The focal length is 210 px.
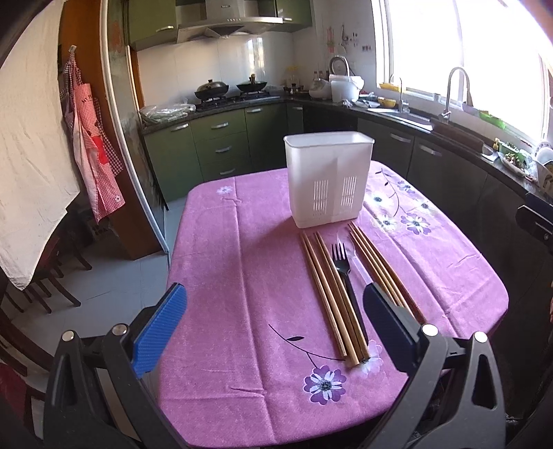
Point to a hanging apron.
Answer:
(93,138)

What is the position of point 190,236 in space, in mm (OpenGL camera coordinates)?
(-166, -20, -398)

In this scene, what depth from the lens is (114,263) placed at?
132.1 centimetres

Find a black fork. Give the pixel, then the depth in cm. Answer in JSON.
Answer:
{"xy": [345, 272], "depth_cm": 29.9}

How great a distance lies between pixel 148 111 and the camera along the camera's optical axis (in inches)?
51.75

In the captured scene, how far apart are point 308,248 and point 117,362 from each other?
32.2 centimetres

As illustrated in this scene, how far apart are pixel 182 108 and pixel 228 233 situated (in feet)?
5.322

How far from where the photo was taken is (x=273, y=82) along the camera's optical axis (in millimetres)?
2022

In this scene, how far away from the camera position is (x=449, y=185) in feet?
2.270

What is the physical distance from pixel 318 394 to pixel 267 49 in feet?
8.800

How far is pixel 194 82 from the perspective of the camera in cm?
166.7

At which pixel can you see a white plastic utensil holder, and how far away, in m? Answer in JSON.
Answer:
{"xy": [328, 179], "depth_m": 0.328}

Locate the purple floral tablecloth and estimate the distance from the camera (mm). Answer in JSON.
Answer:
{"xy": [242, 276], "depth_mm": 315}

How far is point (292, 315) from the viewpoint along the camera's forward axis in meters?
0.258

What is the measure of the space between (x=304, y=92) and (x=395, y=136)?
1267 mm

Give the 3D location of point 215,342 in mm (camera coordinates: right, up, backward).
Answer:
(-75, -146, -233)

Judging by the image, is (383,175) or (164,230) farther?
(164,230)

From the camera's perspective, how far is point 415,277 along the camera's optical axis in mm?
276

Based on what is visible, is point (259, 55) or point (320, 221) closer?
point (320, 221)

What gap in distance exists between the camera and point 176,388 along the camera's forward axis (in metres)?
0.179

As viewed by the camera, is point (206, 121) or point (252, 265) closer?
point (252, 265)
